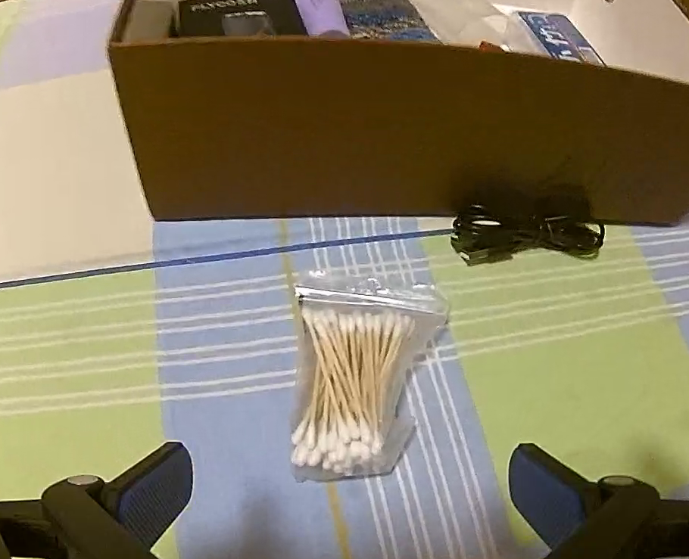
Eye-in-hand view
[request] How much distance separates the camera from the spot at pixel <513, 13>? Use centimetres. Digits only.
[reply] 40.0
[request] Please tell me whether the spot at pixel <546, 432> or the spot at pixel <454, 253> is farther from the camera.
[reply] spot at pixel <454, 253>
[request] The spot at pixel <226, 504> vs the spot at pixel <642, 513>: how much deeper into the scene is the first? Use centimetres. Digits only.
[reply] 14.9
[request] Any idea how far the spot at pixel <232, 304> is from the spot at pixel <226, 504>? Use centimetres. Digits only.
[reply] 10.0
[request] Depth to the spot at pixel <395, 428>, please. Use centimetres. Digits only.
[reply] 25.2
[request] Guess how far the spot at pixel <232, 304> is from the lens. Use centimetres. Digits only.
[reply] 28.0
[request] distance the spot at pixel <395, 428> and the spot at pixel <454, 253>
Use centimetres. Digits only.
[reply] 10.8
